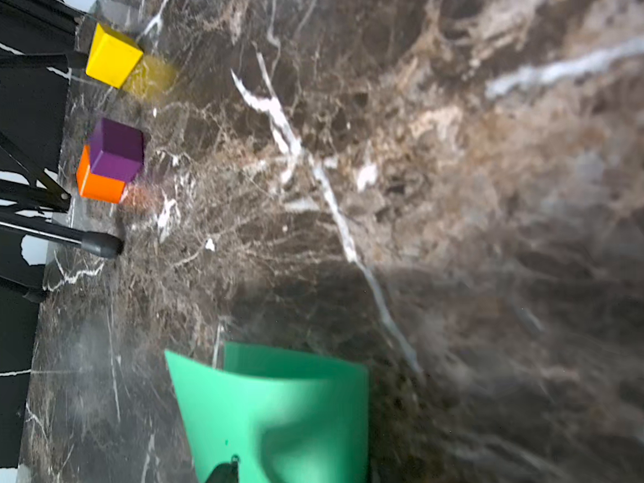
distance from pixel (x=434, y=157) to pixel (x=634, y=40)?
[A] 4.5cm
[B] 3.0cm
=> [A] 4.5cm
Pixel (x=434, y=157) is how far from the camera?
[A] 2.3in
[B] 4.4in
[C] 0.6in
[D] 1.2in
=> [B] 4.4in
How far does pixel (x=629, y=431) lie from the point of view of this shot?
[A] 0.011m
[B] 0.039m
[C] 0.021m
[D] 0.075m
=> [D] 0.075m
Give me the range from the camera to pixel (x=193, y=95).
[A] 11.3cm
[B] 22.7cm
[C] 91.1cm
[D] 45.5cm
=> [B] 22.7cm
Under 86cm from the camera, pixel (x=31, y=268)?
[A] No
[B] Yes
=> [B] Yes
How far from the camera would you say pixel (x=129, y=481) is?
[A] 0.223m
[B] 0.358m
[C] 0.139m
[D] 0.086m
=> [A] 0.223m
